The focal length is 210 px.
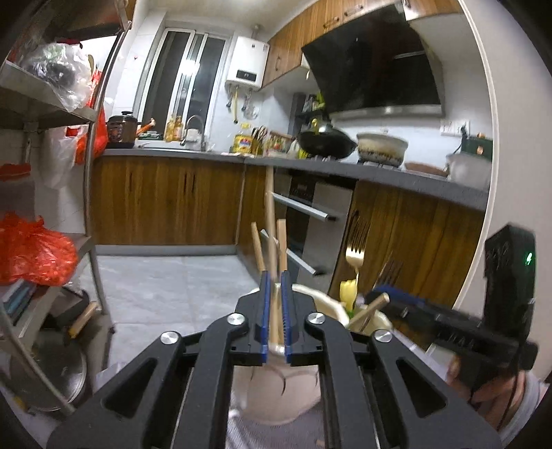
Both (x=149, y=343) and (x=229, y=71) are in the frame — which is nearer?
(x=149, y=343)

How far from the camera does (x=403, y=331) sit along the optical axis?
0.440 meters

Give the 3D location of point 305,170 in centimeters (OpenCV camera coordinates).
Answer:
(13.1, -23.2, 84.7)

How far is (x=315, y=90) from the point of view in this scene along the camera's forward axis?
152.1cm

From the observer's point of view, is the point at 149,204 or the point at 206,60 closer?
the point at 149,204

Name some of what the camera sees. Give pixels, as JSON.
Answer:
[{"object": "chopstick", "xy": [271, 221]}]

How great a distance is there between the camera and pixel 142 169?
46.88 inches

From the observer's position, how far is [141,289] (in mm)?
1019

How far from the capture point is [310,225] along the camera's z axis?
0.832 m

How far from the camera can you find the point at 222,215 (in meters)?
1.560

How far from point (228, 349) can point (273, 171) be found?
110.4 centimetres

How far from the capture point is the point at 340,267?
26.67 inches

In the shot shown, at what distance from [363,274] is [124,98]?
2088 mm

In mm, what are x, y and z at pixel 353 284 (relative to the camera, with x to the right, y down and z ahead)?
(85, 61, 210)

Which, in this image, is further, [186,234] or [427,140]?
[186,234]

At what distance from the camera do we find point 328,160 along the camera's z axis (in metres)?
1.117

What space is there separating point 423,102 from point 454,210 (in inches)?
30.72

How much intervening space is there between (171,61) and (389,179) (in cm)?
227.6
